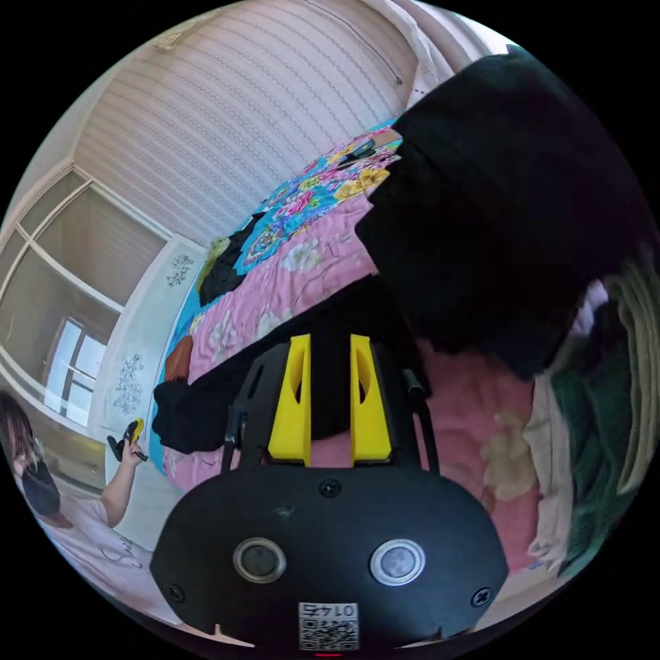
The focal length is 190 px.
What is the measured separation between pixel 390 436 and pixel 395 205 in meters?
0.198

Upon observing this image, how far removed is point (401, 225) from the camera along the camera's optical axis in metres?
0.154

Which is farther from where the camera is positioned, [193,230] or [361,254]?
[193,230]

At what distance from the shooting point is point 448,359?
8.46 inches

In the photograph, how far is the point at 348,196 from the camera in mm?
557

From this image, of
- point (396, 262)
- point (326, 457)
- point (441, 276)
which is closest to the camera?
point (441, 276)

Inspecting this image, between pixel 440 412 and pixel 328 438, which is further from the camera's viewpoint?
pixel 328 438

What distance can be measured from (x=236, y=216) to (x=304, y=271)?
5.555 feet

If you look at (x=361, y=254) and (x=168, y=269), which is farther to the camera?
(x=168, y=269)

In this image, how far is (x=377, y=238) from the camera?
0.181 metres

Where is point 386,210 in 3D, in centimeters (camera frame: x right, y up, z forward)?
(5.9, 13.1, 17.1)

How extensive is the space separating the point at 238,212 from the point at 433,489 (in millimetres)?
2115

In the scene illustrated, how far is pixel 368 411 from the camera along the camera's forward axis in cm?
7.3

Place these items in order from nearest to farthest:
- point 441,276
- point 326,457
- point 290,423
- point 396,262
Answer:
point 290,423, point 441,276, point 396,262, point 326,457

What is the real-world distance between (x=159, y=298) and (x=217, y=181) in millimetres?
1138

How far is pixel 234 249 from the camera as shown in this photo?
105.7cm

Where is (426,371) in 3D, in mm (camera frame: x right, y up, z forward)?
(122, -44, 225)

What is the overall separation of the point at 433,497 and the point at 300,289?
1.484 feet

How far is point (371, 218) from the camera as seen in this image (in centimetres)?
19.2

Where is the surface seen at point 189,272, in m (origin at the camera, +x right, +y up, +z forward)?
(-1.394, 0.636, 1.547)

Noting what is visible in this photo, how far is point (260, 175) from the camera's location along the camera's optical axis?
1240 mm

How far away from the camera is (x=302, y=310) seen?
421 mm

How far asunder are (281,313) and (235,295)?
1.205ft
